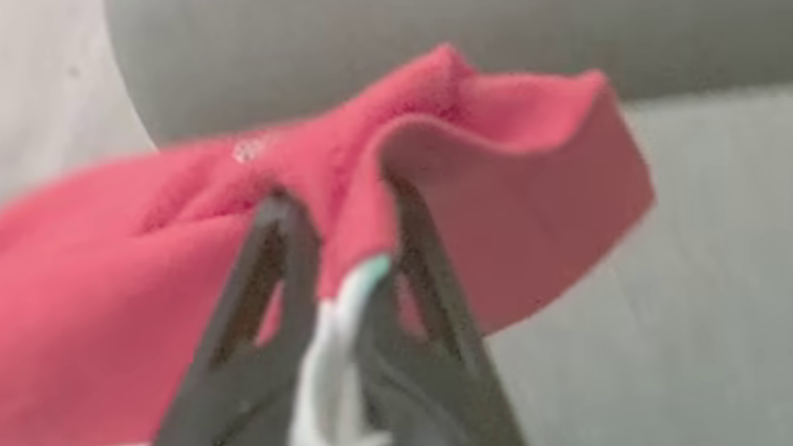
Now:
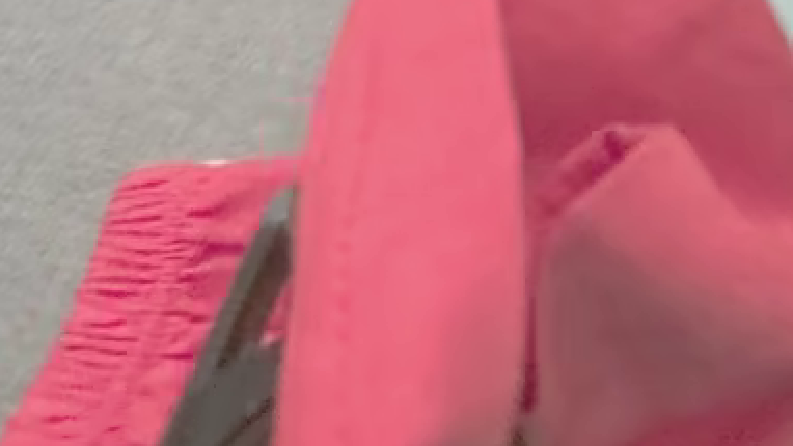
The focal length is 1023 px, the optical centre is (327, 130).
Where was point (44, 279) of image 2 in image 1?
out of view
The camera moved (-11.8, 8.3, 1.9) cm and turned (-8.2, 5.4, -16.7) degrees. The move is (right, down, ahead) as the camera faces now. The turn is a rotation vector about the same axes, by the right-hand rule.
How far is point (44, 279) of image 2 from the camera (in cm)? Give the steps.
In image 1: out of view, so can't triangulate
Depth by eye ≈ 20.7 cm
